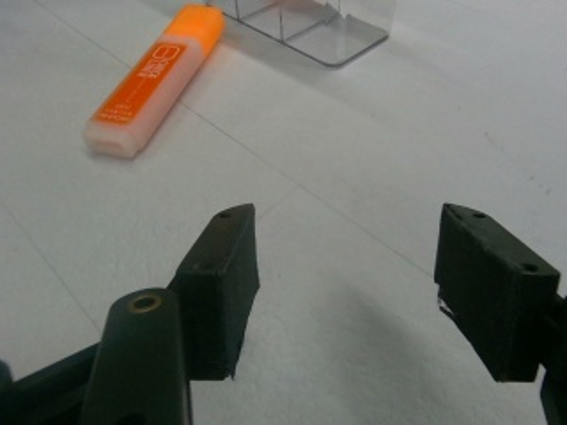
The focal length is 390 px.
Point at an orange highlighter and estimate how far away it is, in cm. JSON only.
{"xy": [124, 123], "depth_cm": 17.0}
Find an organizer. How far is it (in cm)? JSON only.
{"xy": [330, 29], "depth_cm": 23.5}
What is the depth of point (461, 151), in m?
0.183
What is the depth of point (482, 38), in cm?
24.8
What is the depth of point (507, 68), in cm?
22.7
